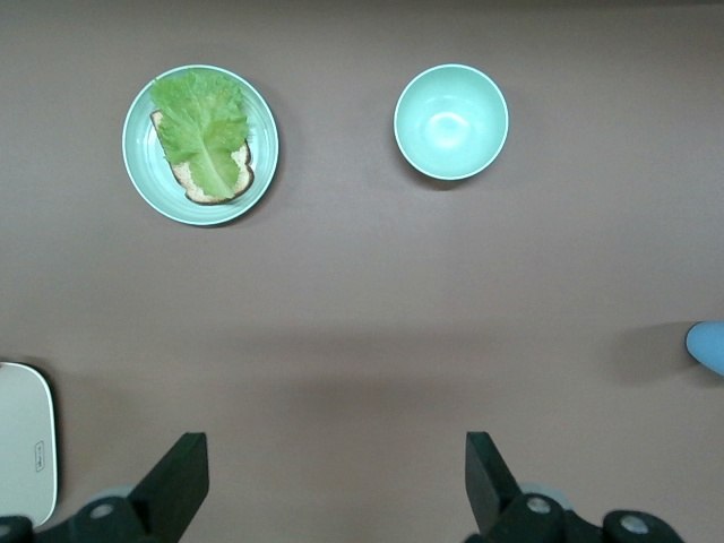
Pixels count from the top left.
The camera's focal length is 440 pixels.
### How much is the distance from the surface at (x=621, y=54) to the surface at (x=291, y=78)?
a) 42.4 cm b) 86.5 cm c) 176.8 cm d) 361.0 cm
a)

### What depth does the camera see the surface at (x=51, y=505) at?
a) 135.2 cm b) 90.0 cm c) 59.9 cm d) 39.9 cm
c)

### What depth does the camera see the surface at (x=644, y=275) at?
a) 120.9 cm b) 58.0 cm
b)

